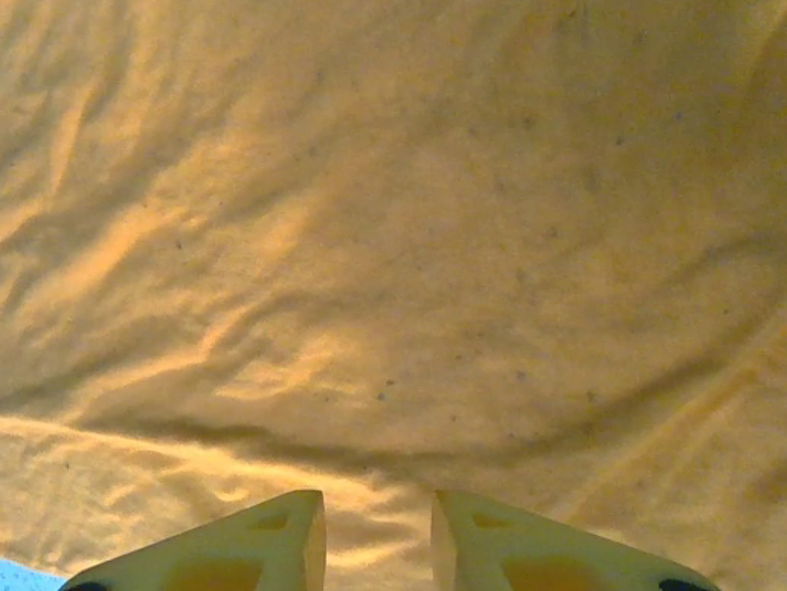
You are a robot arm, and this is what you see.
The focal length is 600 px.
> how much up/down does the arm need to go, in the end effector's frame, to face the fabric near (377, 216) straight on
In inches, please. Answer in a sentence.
From the hand camera's perspective, the fabric near (377, 216) is offset from the gripper centerline by 0.5 in up.
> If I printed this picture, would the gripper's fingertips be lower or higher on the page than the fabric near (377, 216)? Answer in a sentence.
The gripper's fingertips are lower in the picture.
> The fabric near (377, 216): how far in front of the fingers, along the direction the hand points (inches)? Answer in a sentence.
The approach depth from the fingertips to the fabric near (377, 216) is about 4.4 in.
